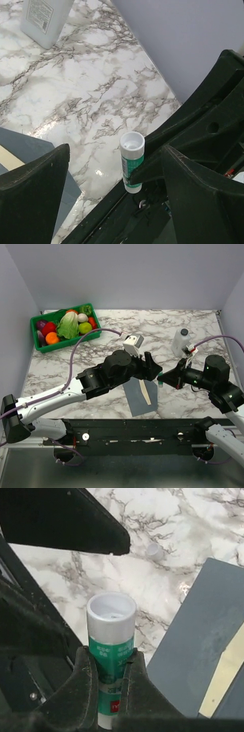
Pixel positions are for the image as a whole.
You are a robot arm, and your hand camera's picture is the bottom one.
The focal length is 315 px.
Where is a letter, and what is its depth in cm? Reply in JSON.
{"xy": [238, 655], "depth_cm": 36.8}
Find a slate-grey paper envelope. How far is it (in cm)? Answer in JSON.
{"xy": [207, 634], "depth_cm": 39.6}
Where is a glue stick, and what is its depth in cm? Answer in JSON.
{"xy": [111, 622], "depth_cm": 11.6}
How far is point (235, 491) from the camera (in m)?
0.448
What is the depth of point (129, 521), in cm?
52.6
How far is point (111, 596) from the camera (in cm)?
12.6
